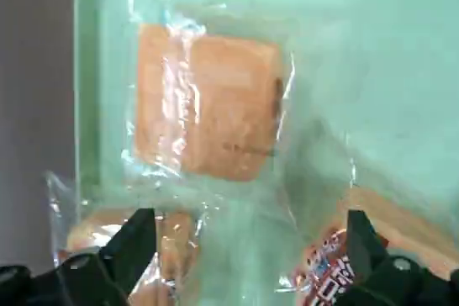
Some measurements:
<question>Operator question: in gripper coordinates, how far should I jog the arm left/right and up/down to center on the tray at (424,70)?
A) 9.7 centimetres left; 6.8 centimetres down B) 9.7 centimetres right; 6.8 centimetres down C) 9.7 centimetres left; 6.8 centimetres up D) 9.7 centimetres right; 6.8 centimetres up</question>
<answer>D</answer>
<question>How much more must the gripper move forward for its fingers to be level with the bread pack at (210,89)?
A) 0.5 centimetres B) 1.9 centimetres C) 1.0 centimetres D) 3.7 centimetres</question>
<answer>D</answer>
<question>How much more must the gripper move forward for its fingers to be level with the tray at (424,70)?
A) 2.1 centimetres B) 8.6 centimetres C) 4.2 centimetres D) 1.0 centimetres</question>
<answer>C</answer>
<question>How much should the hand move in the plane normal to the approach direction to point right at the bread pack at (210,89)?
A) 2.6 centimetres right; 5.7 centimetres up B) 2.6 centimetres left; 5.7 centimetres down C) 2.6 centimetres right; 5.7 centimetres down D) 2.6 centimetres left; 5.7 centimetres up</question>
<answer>D</answer>
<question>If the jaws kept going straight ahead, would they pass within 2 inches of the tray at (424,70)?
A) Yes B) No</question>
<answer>B</answer>
